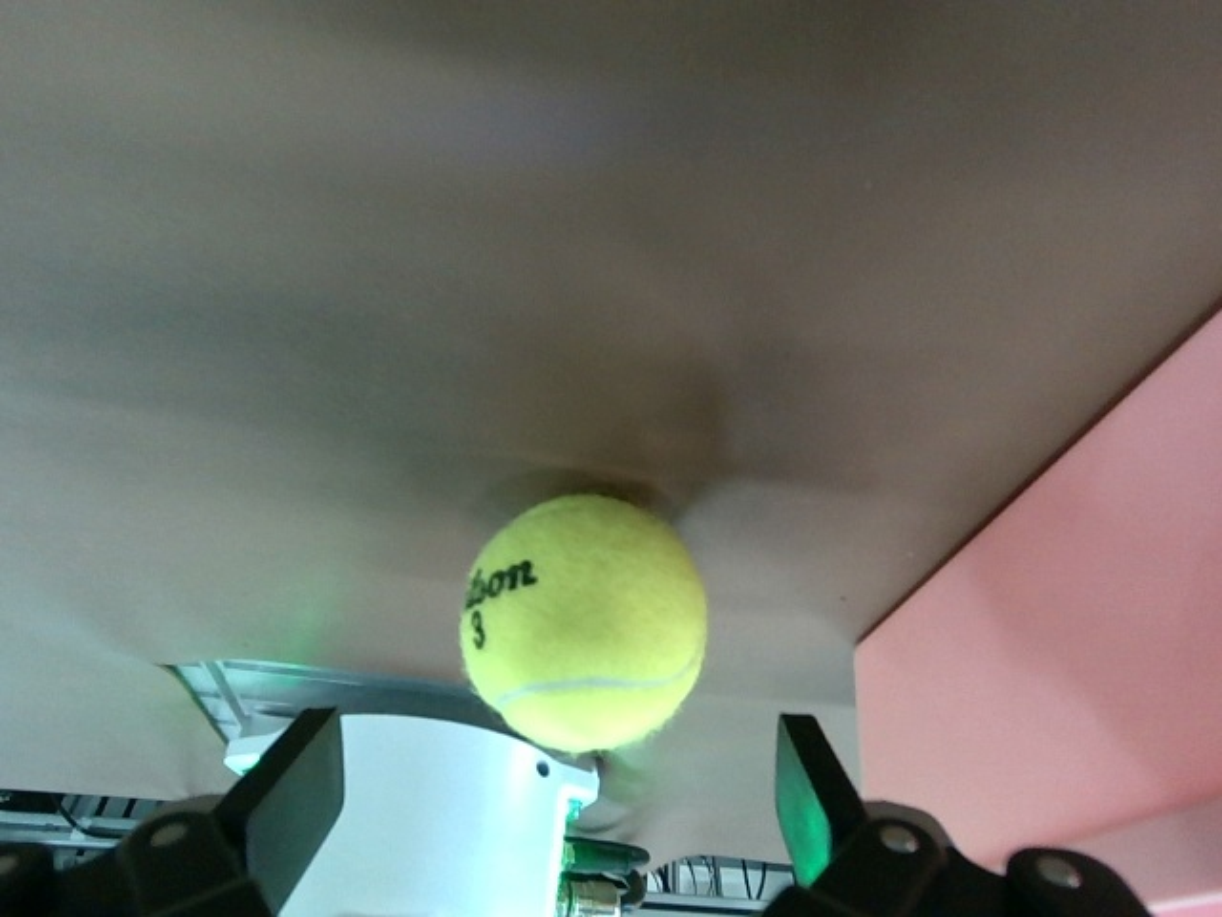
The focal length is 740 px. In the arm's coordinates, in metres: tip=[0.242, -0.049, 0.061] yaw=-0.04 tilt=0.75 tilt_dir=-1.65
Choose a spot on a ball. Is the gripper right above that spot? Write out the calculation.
Ball: pixel (583, 619)
Going straight down, the gripper lands at: (570, 665)
Gap right in the image ≈ 0.003 m
Gap up in the image ≈ 0.006 m
Image right, in the arm's axes = (cos(yaw), sin(yaw)) = (cos(-0.04), sin(-0.04)) = (0.999, -0.040)
Image up, in the arm's axes = (-sin(yaw), cos(yaw)) = (0.040, 0.999)
Move = gap right × image right + gap up × image up = 0.003 × (0.999, -0.040) + 0.006 × (0.040, 0.999) = (0.003, 0.006) m
Goal = tip + move = (0.242, -0.049) + (0.003, 0.006) = (0.245, -0.043) m
Distance to move = √(0.003² + 0.006²) = 0.007 m
Lined up (within 0.02 m)? 0.007 < 0.02, so yes
